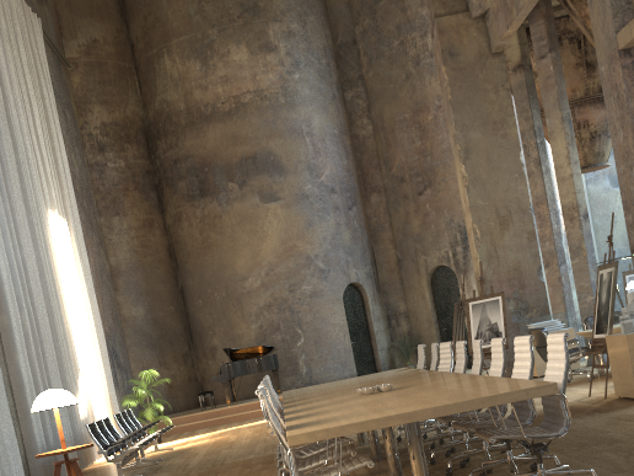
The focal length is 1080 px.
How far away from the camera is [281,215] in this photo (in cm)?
2606

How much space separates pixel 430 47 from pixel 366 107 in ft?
7.99

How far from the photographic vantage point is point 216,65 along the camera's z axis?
26.4 m

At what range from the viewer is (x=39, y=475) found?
13980 millimetres

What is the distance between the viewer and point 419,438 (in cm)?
703

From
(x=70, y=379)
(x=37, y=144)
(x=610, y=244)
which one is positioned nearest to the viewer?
(x=610, y=244)

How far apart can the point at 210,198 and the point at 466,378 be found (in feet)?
60.0

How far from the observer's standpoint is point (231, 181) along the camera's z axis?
2616cm

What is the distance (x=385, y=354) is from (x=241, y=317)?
382 cm

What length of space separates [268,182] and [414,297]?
186 inches

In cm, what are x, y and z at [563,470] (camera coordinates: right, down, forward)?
(157, 146, 676)

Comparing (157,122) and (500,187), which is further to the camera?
(157,122)

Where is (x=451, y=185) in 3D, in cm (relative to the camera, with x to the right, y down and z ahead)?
(321, -121, 2653)

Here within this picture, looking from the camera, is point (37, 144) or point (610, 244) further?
point (37, 144)

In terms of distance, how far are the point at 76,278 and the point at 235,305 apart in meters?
6.53

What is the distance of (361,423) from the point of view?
6177 millimetres

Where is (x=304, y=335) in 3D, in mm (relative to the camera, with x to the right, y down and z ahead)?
(-308, 2301, 25771)

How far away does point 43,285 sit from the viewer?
55.3 feet

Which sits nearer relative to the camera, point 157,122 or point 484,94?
point 484,94

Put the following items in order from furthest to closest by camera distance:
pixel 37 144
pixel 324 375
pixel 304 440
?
pixel 324 375 → pixel 37 144 → pixel 304 440

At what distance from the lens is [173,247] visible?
27.5m

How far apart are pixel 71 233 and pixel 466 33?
7995 millimetres

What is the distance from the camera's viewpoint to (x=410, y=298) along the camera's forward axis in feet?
90.5
